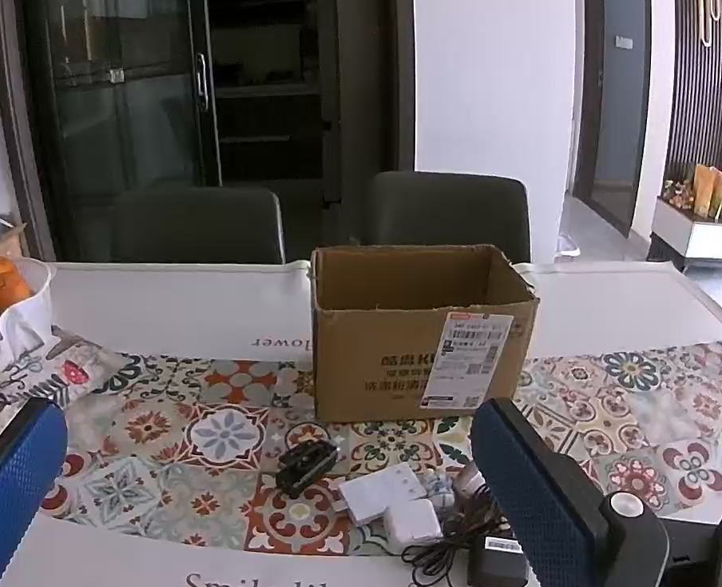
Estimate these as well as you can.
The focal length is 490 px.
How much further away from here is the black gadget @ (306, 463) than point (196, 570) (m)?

0.092 m

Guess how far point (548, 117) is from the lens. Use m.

1.627 m

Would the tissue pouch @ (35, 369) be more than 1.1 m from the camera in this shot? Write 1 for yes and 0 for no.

0

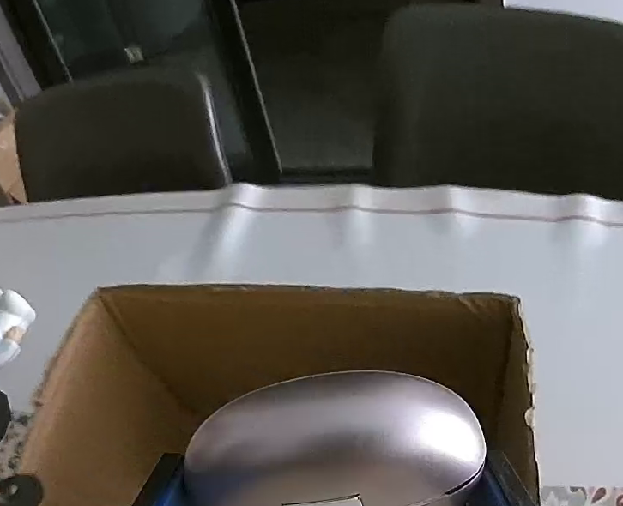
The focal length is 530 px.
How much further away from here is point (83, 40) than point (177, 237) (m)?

1.017 m

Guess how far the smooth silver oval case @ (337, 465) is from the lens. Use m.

0.086 m

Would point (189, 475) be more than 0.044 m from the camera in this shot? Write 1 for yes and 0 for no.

1

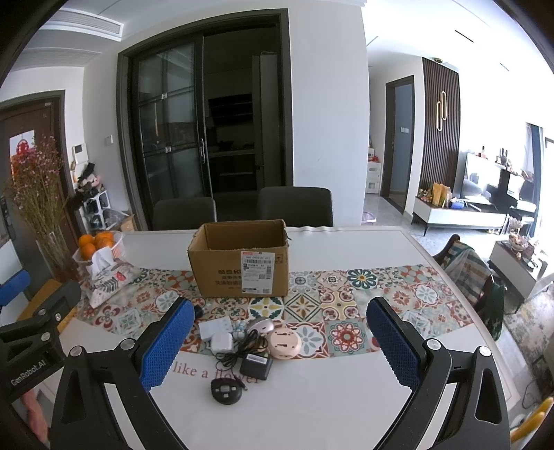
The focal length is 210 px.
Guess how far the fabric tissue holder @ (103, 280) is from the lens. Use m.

0.492 m

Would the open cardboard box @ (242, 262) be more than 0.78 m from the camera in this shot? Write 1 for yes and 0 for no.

0

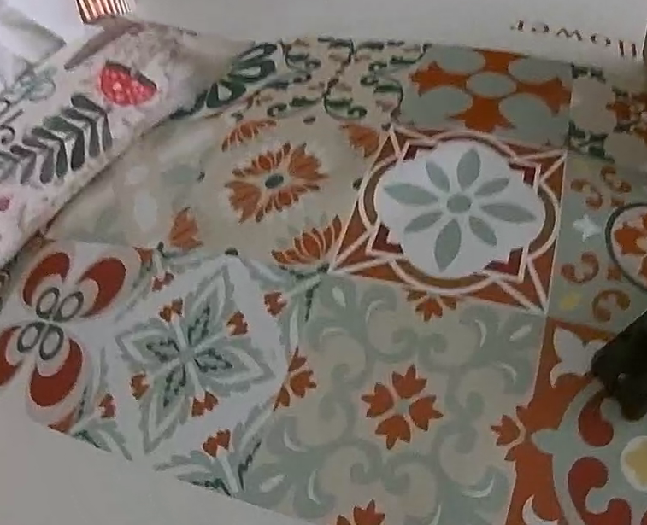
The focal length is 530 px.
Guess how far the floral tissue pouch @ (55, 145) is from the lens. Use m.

0.275 m

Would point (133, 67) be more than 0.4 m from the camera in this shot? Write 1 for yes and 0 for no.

0

